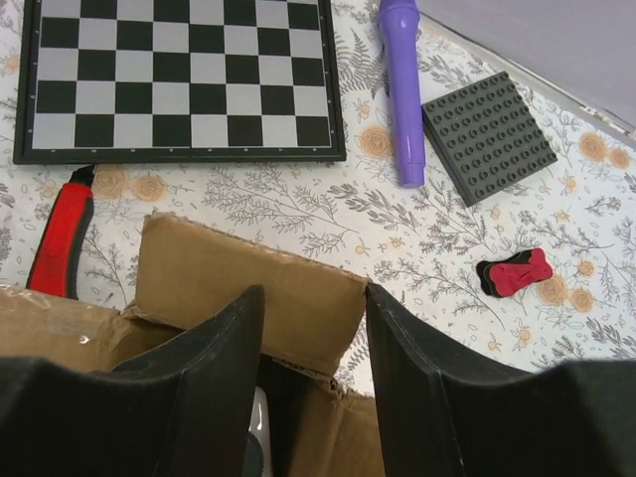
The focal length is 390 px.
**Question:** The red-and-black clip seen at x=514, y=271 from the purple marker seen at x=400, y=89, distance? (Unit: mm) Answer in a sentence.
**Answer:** A string stretched from the red-and-black clip seen at x=514, y=271 to the purple marker seen at x=400, y=89 would measure 234 mm.

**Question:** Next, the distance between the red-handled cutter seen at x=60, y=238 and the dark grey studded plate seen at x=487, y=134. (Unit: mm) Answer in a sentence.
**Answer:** The Euclidean distance from the red-handled cutter seen at x=60, y=238 to the dark grey studded plate seen at x=487, y=134 measures 456 mm.

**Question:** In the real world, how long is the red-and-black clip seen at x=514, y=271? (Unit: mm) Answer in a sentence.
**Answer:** The maximum extent of the red-and-black clip seen at x=514, y=271 is roughly 80 mm.

